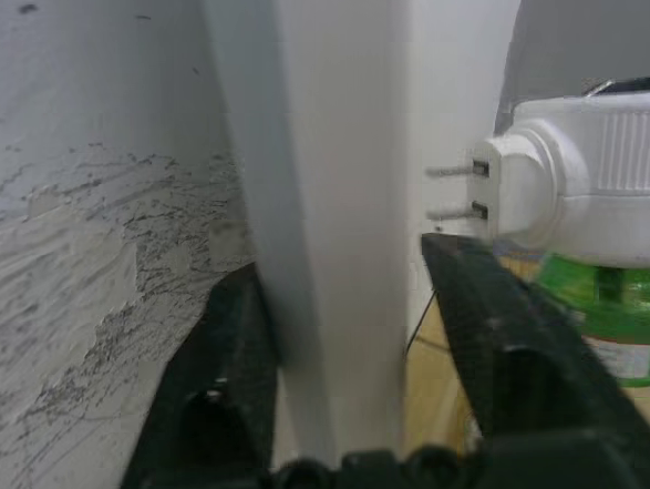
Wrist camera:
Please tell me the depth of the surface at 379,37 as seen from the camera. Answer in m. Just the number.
0.065
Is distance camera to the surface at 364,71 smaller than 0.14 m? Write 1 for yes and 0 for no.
1
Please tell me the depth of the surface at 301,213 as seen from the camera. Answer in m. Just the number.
0.070
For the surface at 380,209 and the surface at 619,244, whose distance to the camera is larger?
surface at 619,244
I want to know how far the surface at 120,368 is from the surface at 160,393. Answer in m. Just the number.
0.045
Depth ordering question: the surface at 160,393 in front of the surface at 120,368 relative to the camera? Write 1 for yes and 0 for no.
1
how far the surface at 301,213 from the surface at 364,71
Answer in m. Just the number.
0.024
